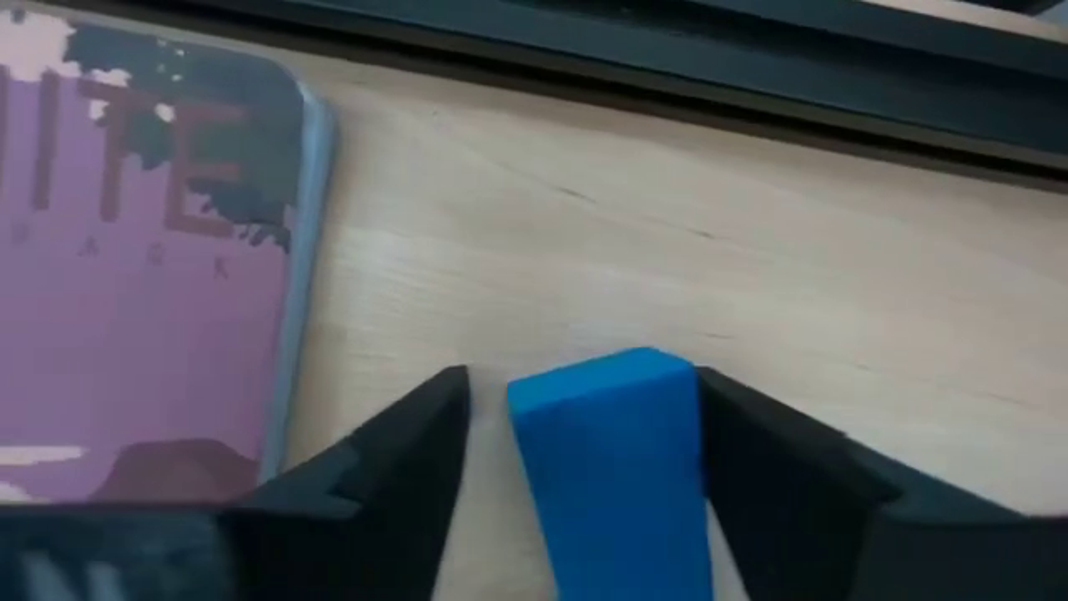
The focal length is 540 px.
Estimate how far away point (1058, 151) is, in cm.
9.5
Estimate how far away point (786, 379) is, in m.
0.100
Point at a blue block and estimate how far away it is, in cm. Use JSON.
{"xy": [606, 414], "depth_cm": 8.2}
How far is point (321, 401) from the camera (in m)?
0.088
